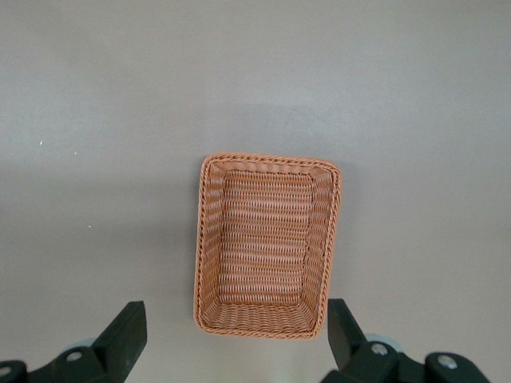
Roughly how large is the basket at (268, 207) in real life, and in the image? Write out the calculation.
Actual span ≈ 33.4 cm
Edge pixels: (259, 336), (273, 155)
Span in the image = √((273 - 259)² + (336 - 155)²) = 182 px
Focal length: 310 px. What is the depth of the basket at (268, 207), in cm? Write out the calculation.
Depth = focal length × actual span / span in the image = 310 × 33.4 / 182 = 56.9 cm
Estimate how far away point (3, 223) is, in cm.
61.2
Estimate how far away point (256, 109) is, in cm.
57.6
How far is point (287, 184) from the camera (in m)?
0.59
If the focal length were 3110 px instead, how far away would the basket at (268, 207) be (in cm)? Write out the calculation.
Depth = focal length × actual span / span in the image = 3110 × 33.4 / 182 = 570.7 cm
